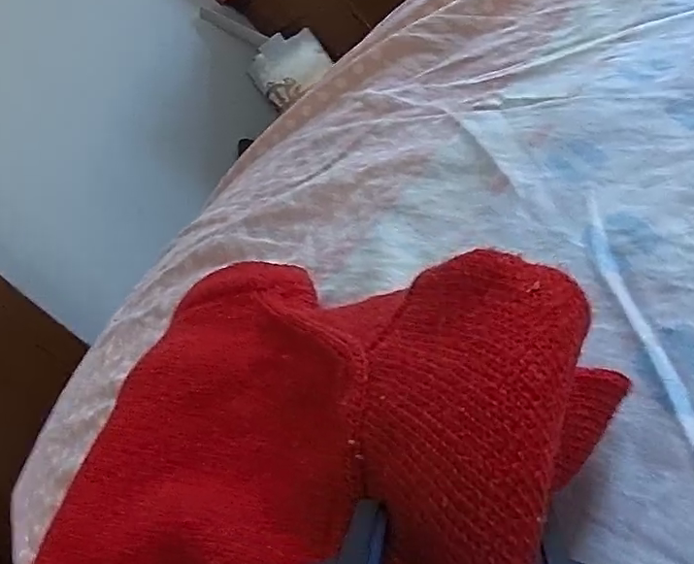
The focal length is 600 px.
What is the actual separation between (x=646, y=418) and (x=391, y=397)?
0.184 ft

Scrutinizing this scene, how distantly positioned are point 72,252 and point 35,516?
1613 millimetres

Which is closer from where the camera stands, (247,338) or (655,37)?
(247,338)

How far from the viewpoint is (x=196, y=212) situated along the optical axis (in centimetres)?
199.9

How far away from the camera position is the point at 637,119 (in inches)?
7.50

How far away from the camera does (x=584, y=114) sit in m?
0.215

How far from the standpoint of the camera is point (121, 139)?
184.4 cm

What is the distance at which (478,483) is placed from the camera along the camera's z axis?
0.090m

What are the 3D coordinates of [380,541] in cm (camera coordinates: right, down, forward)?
(0.5, 4.4, 9.4)

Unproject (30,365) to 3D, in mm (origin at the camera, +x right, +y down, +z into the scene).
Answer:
(-998, 222, 1659)

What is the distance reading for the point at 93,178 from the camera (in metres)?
1.810

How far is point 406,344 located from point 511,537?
0.048 meters

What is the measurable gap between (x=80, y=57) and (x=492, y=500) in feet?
6.709

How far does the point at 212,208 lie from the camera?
0.478 metres

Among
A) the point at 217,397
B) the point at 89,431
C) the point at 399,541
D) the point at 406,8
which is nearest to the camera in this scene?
the point at 399,541

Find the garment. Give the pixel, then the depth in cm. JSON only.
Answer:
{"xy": [465, 394], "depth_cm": 10.3}

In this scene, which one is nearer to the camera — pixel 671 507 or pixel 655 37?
pixel 671 507

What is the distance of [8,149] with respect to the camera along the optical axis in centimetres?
164.6
